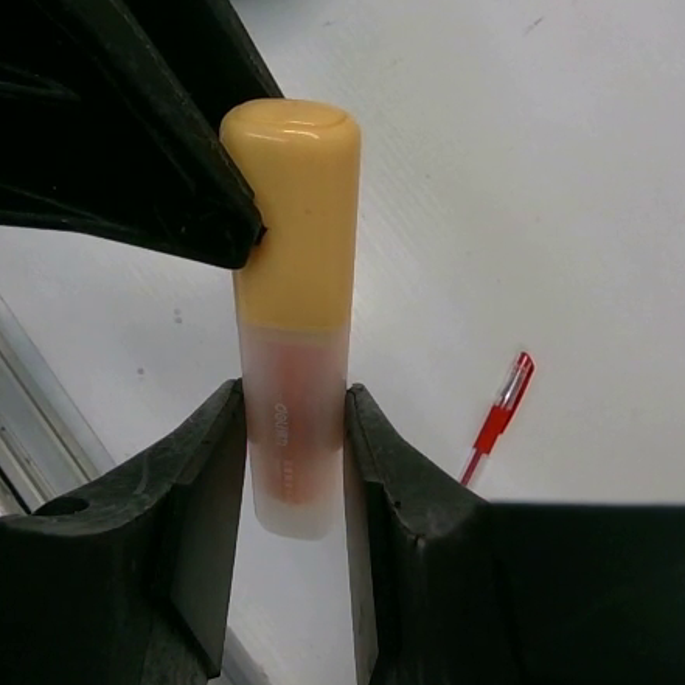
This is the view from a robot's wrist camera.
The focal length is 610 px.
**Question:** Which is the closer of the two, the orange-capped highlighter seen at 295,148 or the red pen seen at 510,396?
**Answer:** In the depth comparison of the orange-capped highlighter seen at 295,148 and the red pen seen at 510,396, the closer one is the orange-capped highlighter.

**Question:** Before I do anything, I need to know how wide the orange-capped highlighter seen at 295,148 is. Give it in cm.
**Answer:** Width-wise, the orange-capped highlighter seen at 295,148 comes in at 2.2 cm.

